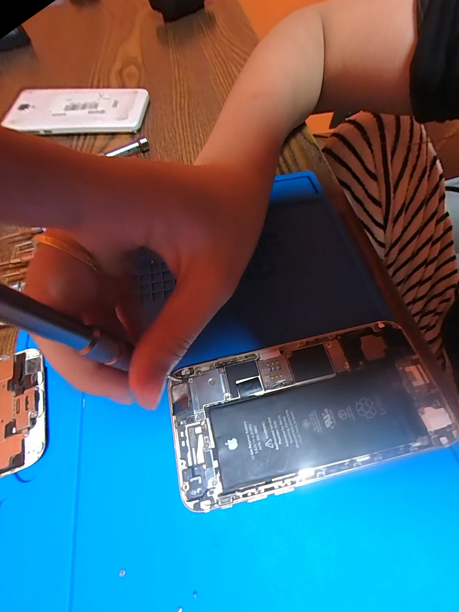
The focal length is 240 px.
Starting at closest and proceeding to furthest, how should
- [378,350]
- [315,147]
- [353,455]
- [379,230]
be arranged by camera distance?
[353,455] → [378,350] → [315,147] → [379,230]

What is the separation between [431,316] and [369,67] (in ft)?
0.975

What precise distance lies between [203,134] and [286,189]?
11.7cm

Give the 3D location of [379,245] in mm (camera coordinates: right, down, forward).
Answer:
(180, -69, 289)

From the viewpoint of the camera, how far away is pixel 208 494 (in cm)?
10.6

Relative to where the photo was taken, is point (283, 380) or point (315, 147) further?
point (315, 147)

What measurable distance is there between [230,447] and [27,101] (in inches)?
15.61

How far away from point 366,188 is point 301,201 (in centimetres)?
12.5

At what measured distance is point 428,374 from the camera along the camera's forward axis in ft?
0.410

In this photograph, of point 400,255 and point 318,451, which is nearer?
point 318,451

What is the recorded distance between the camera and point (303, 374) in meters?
0.129

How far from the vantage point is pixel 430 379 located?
124mm

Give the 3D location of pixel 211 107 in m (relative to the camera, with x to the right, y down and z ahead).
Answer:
(-0.019, -0.215, 0.277)

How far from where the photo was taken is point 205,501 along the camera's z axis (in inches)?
4.10

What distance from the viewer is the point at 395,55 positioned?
0.172 m

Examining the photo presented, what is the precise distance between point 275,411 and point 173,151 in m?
0.247

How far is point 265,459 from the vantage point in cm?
11.0

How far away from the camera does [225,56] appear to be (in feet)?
1.102

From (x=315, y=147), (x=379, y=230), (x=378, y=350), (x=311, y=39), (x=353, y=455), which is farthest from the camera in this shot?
(x=379, y=230)

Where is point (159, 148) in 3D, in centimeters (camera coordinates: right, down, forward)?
(-6.8, -15.1, 24.4)

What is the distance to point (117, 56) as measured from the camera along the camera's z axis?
1.143 feet

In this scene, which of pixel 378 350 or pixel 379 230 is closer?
pixel 378 350
